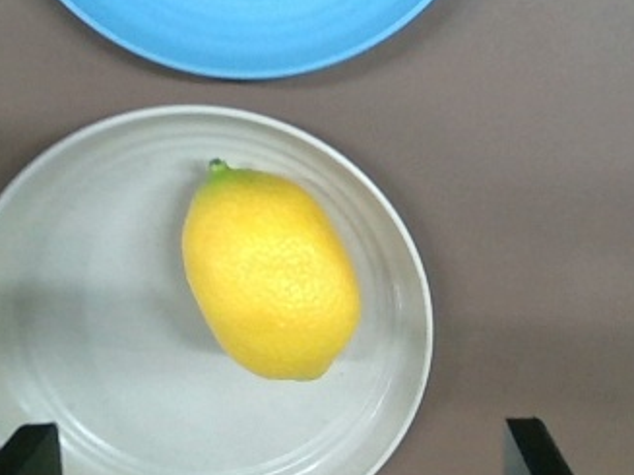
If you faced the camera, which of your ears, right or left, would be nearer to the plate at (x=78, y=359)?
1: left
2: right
2
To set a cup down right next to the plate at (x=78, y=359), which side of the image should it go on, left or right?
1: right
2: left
2
